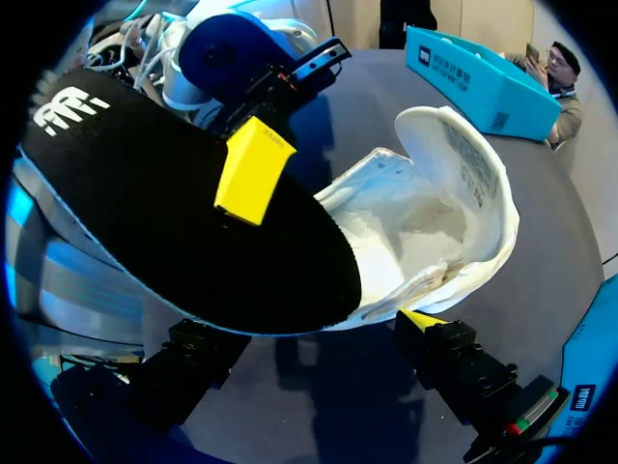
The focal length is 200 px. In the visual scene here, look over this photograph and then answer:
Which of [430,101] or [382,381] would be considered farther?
[430,101]

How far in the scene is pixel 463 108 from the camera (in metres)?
0.284

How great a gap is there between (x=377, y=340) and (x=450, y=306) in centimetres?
8.3

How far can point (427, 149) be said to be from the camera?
88 mm

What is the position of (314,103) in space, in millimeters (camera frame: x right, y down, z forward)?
(-17, -268, 344)

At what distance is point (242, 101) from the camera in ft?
0.354

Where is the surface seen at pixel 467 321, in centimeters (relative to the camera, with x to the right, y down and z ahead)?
(15.3, 8.8, 16.1)

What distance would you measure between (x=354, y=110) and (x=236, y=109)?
27.6 cm

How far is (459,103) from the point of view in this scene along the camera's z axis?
0.946 ft

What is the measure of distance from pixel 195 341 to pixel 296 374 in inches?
5.79

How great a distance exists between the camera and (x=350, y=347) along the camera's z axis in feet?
0.570

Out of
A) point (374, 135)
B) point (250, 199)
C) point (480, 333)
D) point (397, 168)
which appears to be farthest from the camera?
point (374, 135)

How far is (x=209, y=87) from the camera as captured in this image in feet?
0.332

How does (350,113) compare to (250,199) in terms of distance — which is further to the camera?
(350,113)

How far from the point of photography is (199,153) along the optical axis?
64 millimetres

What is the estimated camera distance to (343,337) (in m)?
0.178

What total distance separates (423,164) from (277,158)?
0.083 meters

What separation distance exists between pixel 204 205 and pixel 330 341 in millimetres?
169

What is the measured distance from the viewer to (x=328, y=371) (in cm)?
16.6

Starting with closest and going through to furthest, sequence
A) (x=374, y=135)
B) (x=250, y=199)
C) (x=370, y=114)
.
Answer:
(x=250, y=199) → (x=374, y=135) → (x=370, y=114)

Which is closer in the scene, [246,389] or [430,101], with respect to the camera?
[246,389]

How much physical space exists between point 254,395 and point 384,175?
242 mm

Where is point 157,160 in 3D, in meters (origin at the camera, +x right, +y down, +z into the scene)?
(-0.057, -0.027, 0.050)
